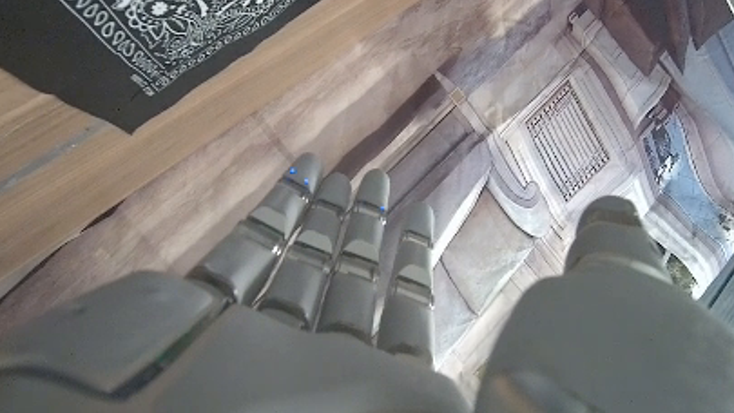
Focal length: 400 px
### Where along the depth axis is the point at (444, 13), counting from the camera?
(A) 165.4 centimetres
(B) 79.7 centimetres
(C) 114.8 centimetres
(B)

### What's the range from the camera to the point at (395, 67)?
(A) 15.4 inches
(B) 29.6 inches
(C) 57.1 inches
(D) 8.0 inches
(B)

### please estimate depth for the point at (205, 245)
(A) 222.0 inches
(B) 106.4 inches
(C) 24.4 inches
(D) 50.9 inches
(C)

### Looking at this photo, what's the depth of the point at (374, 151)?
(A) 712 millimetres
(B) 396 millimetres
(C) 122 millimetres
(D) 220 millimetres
(A)

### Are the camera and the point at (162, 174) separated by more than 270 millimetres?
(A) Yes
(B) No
(A)

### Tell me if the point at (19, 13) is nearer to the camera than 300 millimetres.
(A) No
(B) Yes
(B)

